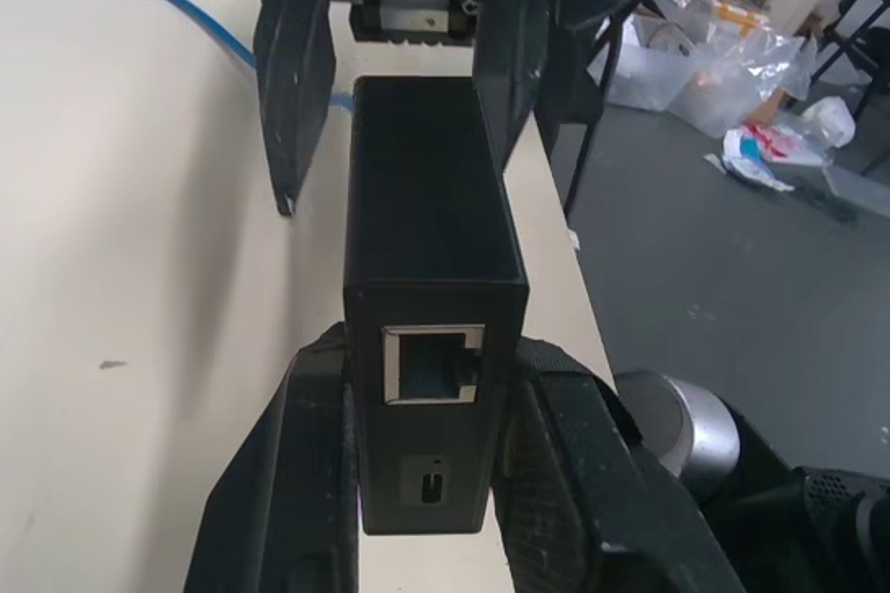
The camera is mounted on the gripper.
- For a two-finger grasp, how wide is the small matte black plastic box near [431, 218]? (Unit: millimetres) Tell me briefly.
- The small matte black plastic box near [431, 218] is roughly 21 millimetres across.
- How long is the small matte black plastic box near [431, 218] physically? (Unit: millimetres) Tell me briefly.
- In real life, the small matte black plastic box near [431, 218] is about 72 millimetres long.
